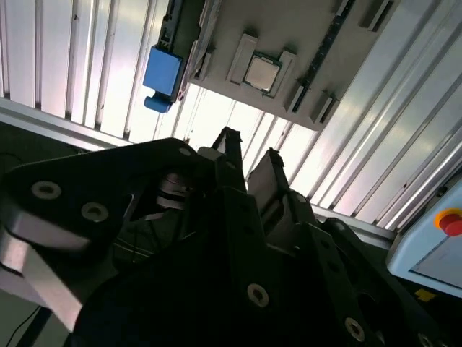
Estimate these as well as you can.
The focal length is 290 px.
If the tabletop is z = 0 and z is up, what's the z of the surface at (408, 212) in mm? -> 0 mm
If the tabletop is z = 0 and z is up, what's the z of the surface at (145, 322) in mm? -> 324 mm
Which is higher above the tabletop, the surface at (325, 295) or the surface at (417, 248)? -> the surface at (325, 295)
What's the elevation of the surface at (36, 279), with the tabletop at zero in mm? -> 316 mm
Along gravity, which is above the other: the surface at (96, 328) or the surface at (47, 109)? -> the surface at (96, 328)
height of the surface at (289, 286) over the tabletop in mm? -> 303 mm
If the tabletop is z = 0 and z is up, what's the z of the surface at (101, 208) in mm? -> 302 mm
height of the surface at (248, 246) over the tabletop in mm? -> 301 mm
